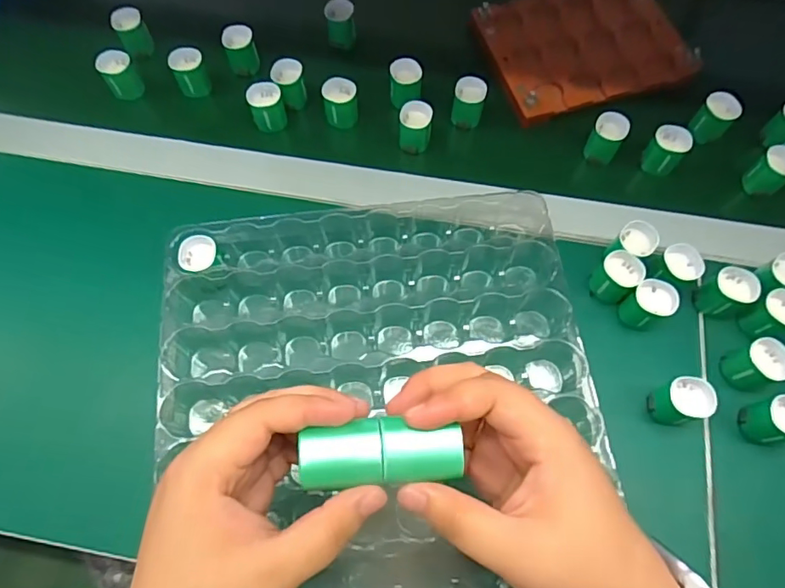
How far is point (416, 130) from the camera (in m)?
0.466
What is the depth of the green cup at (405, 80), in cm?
50.0
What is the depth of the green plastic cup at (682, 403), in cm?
37.6
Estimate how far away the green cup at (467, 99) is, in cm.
49.2
